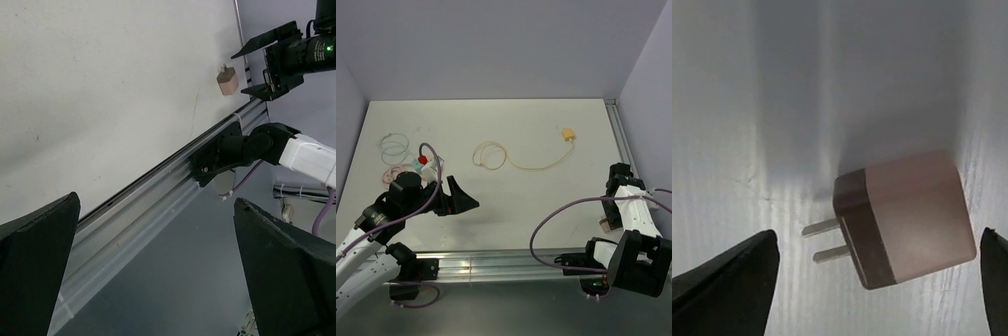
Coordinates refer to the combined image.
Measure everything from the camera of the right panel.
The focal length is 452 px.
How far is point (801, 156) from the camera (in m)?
0.17
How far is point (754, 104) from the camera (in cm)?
16.4
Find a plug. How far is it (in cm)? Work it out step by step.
Position in the image: (912, 218)
Opposite edges: (871, 167), (900, 282)
Apparent size = √((900 − 871)² + (282 − 167)²) = 119 px
Physical size ≈ 4.4 cm
Distance from the camera = focal length × physical size / apparent size = 452 × 4.4 / 119 = 16.7 cm
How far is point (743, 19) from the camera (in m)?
0.15
